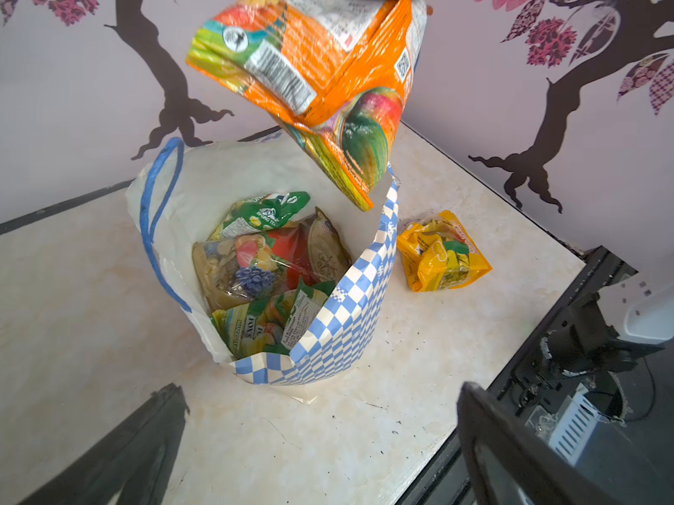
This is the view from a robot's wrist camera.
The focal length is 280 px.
> How far back from the lens is the orange snack packet located at (316, 88)?
(A) 14.5 cm
(B) 25.8 cm
(A) 14.5 cm
> Okay, point (395, 277) versus point (338, 214): which one's closer to the camera?
(A) point (395, 277)
(B) point (338, 214)
(B) point (338, 214)
> Need depth of the yellow snack packet located at (440, 253) from the camera.
(A) 104.7 cm
(B) 221.5 cm
(C) 468.5 cm
(D) 49.5 cm
(D) 49.5 cm
